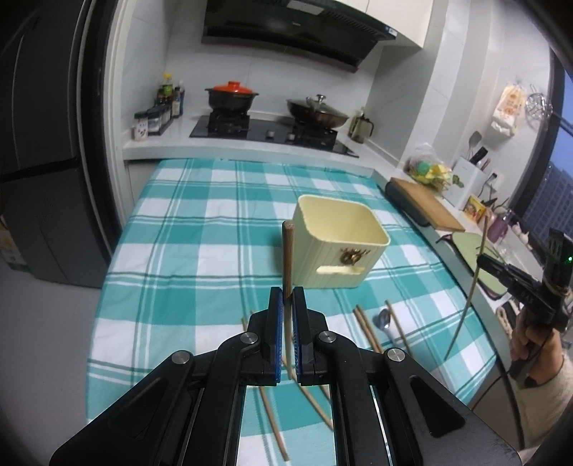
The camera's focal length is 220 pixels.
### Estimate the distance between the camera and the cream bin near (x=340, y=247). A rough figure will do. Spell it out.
three hundred thirty-nine millimetres

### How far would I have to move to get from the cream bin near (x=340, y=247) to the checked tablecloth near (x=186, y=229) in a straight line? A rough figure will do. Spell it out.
three hundred twenty-three millimetres

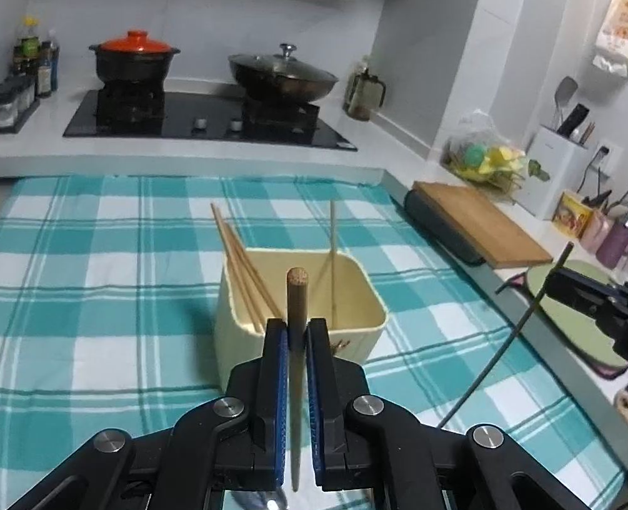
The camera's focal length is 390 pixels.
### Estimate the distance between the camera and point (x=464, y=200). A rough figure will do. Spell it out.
eight hundred sixty-three millimetres

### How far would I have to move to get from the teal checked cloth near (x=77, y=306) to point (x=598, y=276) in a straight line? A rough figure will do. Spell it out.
one thousand sixty-one millimetres

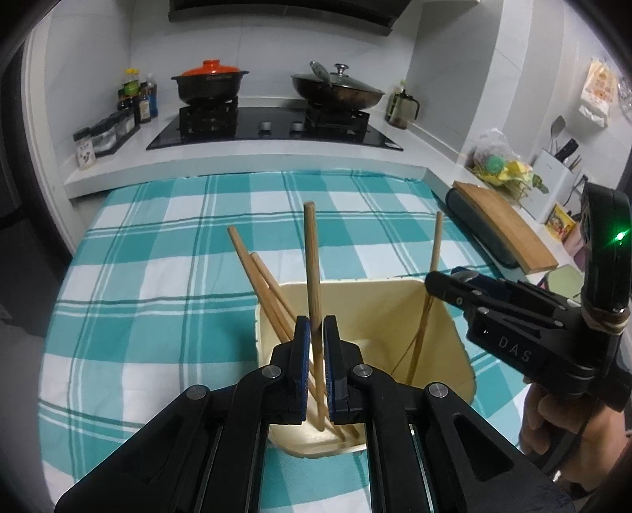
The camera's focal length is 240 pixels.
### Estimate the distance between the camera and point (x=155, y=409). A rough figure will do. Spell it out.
one hundred eighty-nine millimetres

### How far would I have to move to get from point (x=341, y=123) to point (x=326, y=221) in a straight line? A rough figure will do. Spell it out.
four hundred seventy-three millimetres

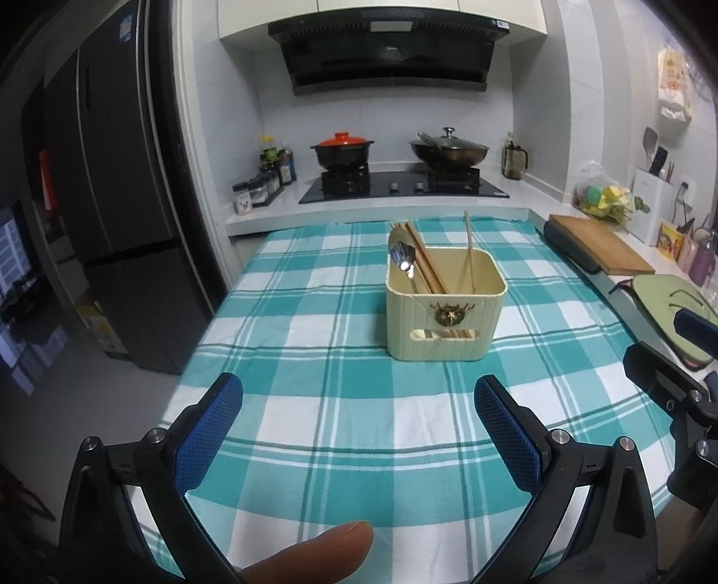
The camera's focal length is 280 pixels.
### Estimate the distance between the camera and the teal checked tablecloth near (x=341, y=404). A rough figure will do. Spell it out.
three hundred fifty millimetres

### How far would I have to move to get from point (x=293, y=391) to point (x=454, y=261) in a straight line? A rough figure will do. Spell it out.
three hundred eighteen millimetres

